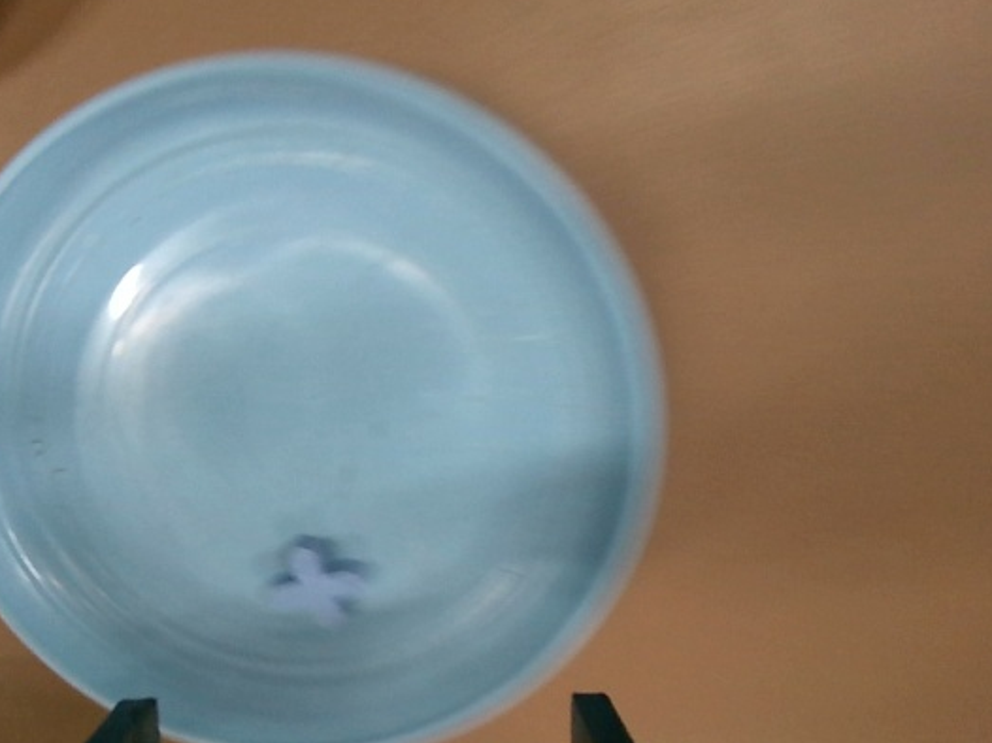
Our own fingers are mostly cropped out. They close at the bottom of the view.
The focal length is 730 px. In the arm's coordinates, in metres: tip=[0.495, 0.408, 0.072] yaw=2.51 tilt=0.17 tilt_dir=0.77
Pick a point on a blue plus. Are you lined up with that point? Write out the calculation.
Blue plus: at (315, 577)
Going straight down, the gripper lands at: (383, 573)
Error right in the picture ≈ -0.021 m
Error up in the picture ≈ 0.000 m
Picture right, in the arm's axes = (cos(yaw), sin(yaw)) = (cos(2.51), sin(2.51)) = (-0.807, 0.590)
Picture up, in the arm's axes = (-sin(yaw), cos(yaw)) = (-0.590, -0.807)
Move = error right × picture right + error up × picture up = -0.021 × (-0.807, 0.590) + 0.000 × (-0.590, -0.807) = (0.017, -0.012) m
New position = tip + move = (0.495, 0.408) + (0.017, -0.012) = (0.512, 0.396) m
Length of the move = √(0.017² + (-0.012)²) = 0.021 m
Lined up (within 0.02 m)? 0.021 ≥ 0.02, so no
